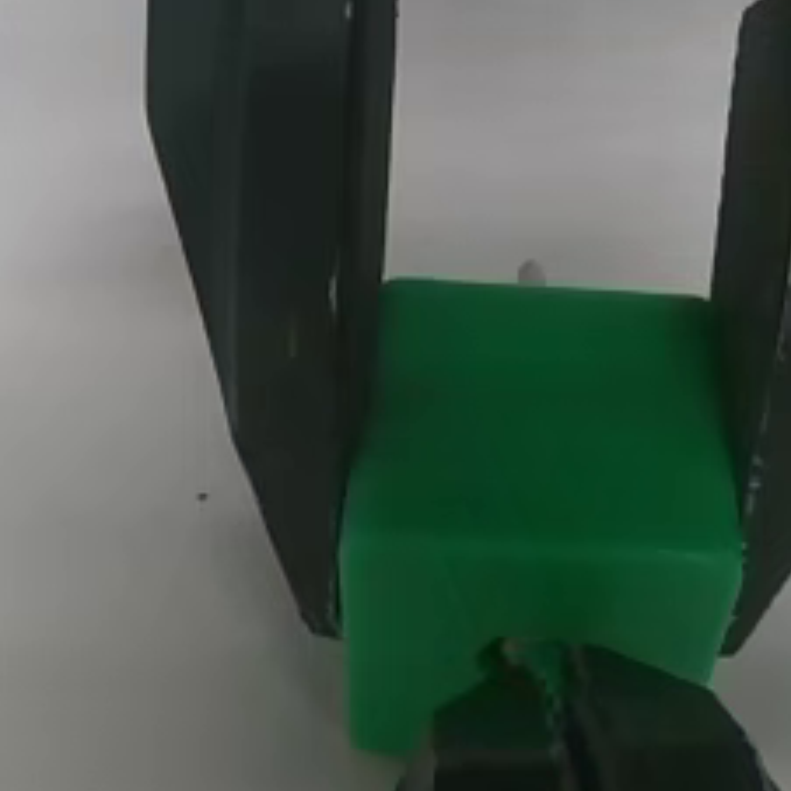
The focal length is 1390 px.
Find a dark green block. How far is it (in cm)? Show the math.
Position in the image: (540, 491)
Edge pixels: (344, 516), (736, 516)
Span in pixels = 736 - 344 = 392 px
True span: about 2.7 cm
Distance = focal length * true span / span in pixels = 1390 * 2.7 / 392 = 9.6 cm
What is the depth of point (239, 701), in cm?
12.0
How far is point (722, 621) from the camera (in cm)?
9.8
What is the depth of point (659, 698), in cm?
8.8
